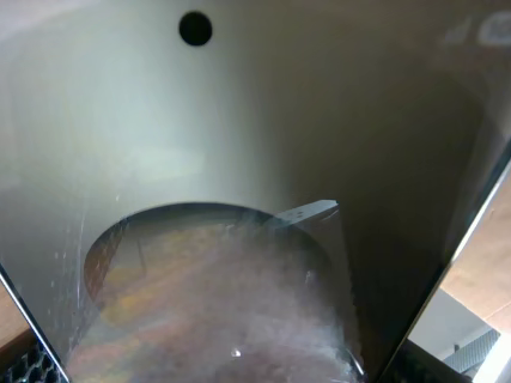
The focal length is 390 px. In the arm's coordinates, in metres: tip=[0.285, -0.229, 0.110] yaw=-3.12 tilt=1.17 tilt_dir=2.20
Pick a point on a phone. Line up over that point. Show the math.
Phone: at (216, 178)
Going straight down, the gripper lands at: (214, 353)
Error right in the picture ≈ 0.026 m
Error up in the picture ≈ 0.034 m
Picture right, in the arm's axes = (cos(yaw), sin(yaw)) = (cos(-3.12), sin(-3.12)) = (-1.000, -0.022)
Picture up, in the arm's axes = (-sin(yaw), cos(yaw)) = (0.022, -1.000)
Move = error right · picture right + error up · picture up = 0.026 · (-1.000, -0.022) + 0.034 · (0.022, -1.000) = (-0.025, -0.035) m
Target = tip + move = (0.285, -0.229) + (-0.025, -0.035) = (0.260, -0.264) m
Length of the move = √((-0.025)² + (-0.035)²) = 0.043 m
Lined up already (within 0.02 m)? 0.043 ≥ 0.02, so no
